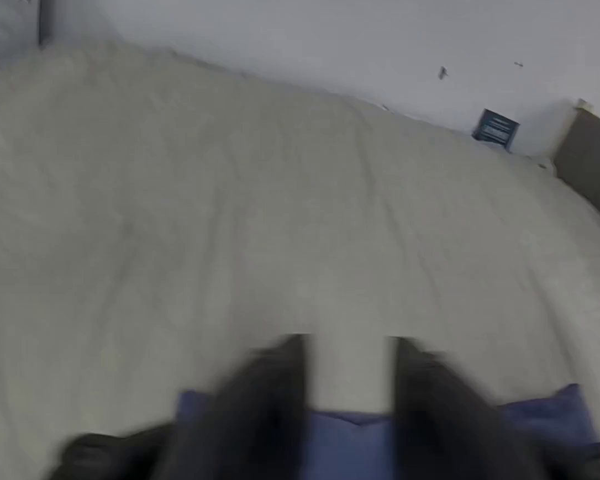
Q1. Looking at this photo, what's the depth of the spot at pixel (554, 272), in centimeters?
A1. 45.9 centimeters

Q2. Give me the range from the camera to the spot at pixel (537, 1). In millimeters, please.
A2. 658 millimeters

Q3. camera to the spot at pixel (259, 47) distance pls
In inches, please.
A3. 36.9 inches

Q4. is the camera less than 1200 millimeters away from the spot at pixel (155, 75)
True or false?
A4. true

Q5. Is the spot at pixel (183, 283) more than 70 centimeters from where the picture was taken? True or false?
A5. false

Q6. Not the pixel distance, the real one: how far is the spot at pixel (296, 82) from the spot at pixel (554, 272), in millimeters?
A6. 970 millimeters

